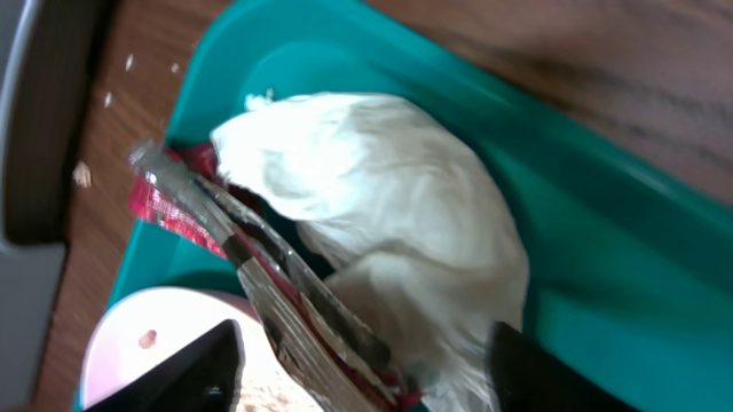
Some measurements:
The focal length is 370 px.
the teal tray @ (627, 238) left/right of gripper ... Right.
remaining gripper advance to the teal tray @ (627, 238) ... 17 millimeters.
